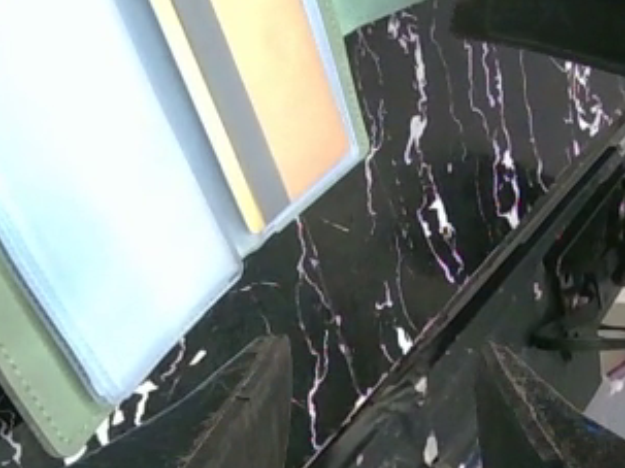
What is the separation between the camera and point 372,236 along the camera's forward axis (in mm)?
304

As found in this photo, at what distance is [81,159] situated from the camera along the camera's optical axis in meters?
0.190

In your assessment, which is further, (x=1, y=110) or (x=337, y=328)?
(x=337, y=328)

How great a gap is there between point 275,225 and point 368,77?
0.080 metres

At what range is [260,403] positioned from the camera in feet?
0.370

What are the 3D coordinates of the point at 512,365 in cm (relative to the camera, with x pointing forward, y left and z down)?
(12.3, -3.1, 2.1)

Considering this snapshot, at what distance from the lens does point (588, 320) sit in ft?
1.495

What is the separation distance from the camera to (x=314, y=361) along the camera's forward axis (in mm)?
282

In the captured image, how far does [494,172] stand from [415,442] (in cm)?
12.9

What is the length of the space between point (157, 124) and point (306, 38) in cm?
6.6

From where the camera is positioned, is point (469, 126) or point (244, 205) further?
point (469, 126)

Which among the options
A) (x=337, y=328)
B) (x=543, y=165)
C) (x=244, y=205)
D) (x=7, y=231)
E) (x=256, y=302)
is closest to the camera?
(x=7, y=231)

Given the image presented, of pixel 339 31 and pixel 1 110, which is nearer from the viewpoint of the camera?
pixel 1 110

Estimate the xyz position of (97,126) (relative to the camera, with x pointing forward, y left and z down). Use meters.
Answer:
(0.195, 0.050, -0.025)

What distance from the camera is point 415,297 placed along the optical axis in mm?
328

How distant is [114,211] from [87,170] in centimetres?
1.2

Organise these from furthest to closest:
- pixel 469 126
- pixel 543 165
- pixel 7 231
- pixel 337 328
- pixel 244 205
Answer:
1. pixel 543 165
2. pixel 469 126
3. pixel 337 328
4. pixel 244 205
5. pixel 7 231

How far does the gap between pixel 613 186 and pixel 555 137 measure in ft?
0.268

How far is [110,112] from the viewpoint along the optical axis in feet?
0.651

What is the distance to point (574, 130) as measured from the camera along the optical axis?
17.55 inches

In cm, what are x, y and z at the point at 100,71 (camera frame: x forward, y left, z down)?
(19.7, 4.9, -3.8)

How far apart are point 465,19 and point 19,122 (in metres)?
0.140

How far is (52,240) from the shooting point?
0.182 metres
